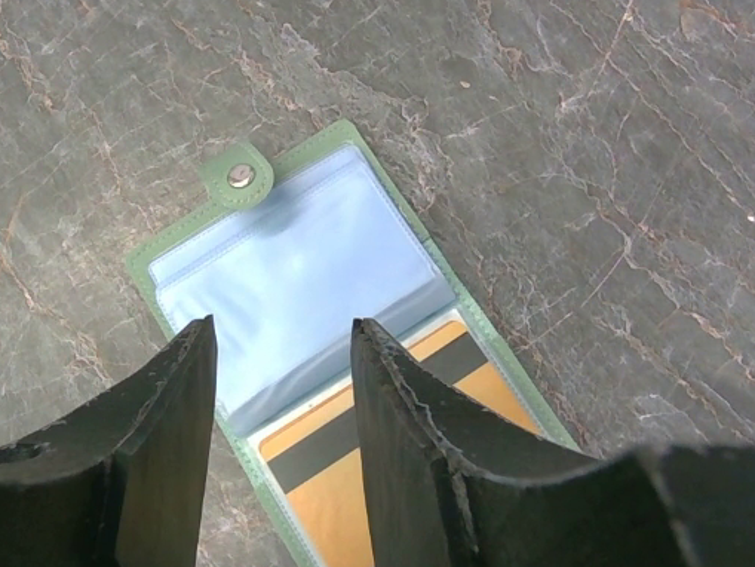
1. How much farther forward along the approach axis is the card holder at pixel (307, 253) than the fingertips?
about 7.1 cm
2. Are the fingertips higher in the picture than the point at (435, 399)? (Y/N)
Y
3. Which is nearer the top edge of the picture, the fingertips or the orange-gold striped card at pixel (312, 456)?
the fingertips
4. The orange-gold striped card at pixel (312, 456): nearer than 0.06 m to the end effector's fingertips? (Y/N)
N
